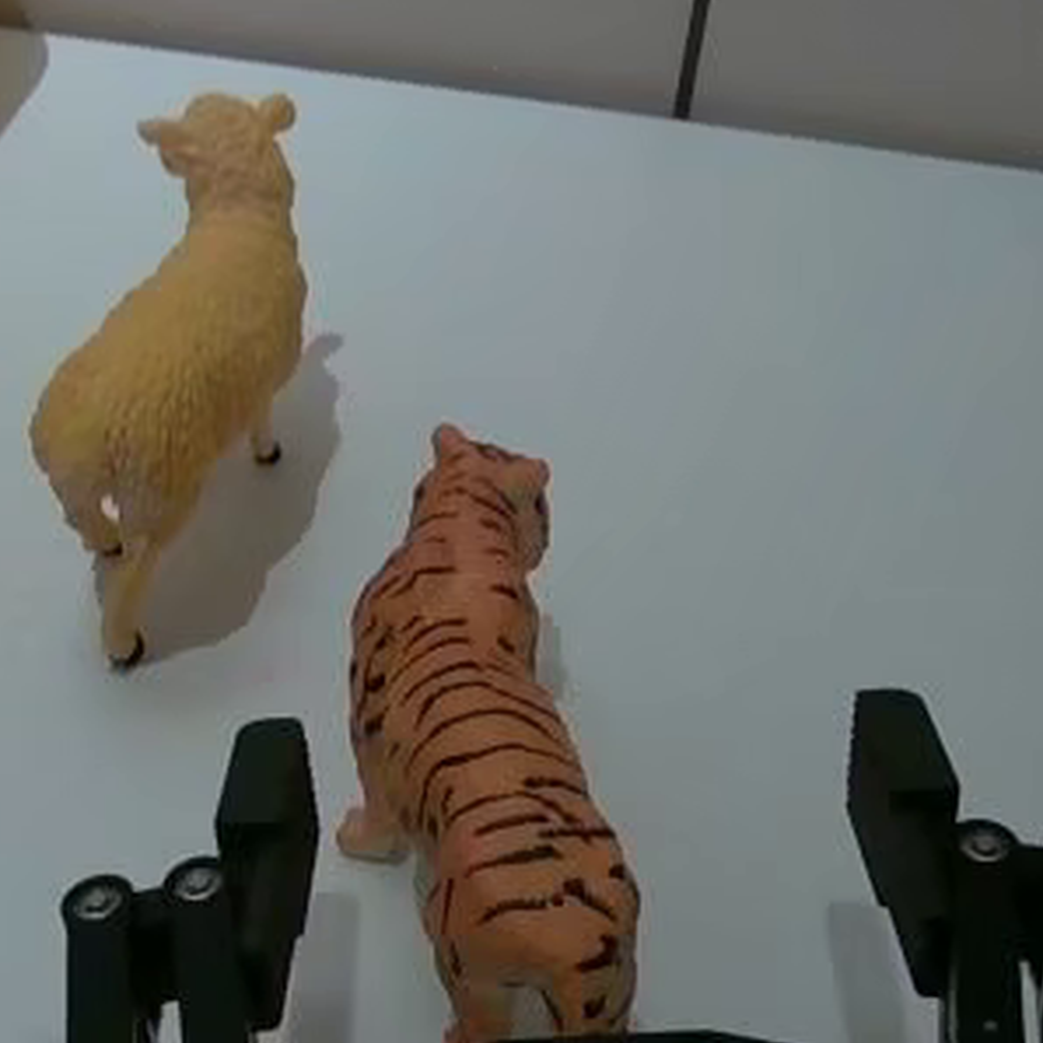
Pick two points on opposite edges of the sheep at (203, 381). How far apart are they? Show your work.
True size: about 3.2 cm
Opposite edges: (86, 337), (270, 407)
Size in pixels = sqrt((270 - 86)^2 + (407 - 337)^2) = 197 px
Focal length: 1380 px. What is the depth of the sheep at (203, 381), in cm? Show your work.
Depth = focal length * true size / size in pixels = 1380 * 3.2 / 197 = 22.4 cm
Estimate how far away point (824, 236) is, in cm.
36.3
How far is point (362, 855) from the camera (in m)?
0.215
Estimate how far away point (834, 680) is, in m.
0.253
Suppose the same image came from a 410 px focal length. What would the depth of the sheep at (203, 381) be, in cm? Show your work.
Depth = focal length * true size / size in pixels = 410 * 3.2 / 197 = 6.7 cm
